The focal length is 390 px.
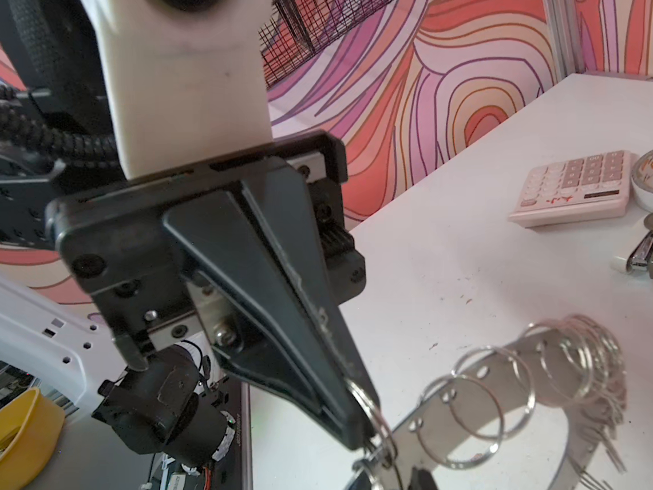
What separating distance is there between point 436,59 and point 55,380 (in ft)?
2.143

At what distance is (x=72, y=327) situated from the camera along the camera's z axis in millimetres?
398

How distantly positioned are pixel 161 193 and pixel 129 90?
0.090 ft

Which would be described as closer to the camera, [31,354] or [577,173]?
[31,354]

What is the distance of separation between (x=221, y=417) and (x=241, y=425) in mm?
30

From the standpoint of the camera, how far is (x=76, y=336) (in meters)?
0.395

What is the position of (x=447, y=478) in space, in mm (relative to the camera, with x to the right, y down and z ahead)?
(99, 179, 291)

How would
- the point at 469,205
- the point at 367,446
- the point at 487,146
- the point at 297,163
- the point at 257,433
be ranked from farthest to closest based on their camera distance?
the point at 487,146, the point at 469,205, the point at 257,433, the point at 297,163, the point at 367,446

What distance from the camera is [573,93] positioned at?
0.600 meters

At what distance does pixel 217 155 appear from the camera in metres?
0.140

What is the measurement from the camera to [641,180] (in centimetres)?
36.2

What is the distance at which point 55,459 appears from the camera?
0.677 meters

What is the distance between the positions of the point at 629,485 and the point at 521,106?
25.95 inches

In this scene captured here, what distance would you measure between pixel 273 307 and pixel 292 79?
23.21 inches

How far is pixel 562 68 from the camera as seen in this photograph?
675 mm

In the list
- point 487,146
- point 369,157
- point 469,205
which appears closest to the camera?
point 469,205

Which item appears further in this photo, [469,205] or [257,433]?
[469,205]

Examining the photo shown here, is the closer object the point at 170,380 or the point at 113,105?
the point at 113,105

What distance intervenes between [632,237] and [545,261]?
0.086 metres

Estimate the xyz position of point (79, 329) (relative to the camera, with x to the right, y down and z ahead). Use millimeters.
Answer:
(-226, 76, 401)

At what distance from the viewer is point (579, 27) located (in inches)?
25.05

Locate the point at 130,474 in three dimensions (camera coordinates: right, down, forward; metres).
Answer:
(-0.249, 0.282, 0.533)

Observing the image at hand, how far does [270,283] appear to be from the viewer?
0.110 meters
